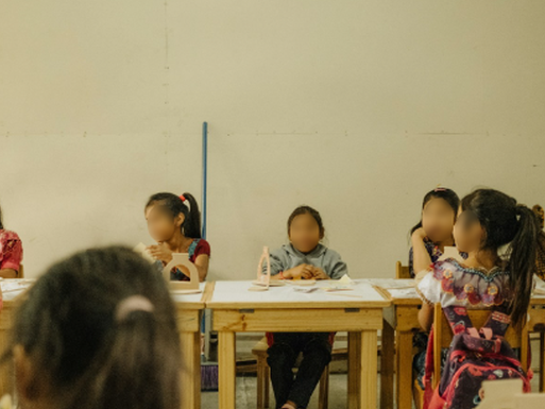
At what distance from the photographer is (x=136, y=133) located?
382 cm

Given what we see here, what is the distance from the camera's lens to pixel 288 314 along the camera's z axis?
2519 millimetres

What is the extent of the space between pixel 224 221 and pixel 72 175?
1032 mm

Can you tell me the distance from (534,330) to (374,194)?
4.87ft

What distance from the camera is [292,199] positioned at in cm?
393

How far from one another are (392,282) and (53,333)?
269 centimetres

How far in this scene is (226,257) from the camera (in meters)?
3.91

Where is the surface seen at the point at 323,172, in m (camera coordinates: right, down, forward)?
(0.33, -0.21, 3.93)

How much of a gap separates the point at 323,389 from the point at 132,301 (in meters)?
2.62

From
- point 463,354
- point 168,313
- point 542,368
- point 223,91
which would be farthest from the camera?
point 223,91

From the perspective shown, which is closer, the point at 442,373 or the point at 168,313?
the point at 168,313

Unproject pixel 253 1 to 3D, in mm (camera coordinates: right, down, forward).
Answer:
(-124, -1304, 3828)

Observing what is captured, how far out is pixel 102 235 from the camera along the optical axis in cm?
380

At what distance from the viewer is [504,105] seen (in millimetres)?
4001

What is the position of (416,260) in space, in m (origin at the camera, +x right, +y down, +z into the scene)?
(0.76, 0.30, 3.25)

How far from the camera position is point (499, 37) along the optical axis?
3.96 meters

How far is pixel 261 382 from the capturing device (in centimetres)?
297

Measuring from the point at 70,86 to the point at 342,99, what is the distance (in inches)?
69.4

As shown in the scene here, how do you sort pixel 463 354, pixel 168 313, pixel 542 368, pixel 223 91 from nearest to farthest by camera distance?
1. pixel 168 313
2. pixel 463 354
3. pixel 542 368
4. pixel 223 91

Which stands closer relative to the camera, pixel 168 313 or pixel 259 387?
pixel 168 313

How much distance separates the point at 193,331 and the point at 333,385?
161 cm

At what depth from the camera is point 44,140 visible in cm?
377

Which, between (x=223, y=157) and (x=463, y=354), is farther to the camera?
(x=223, y=157)
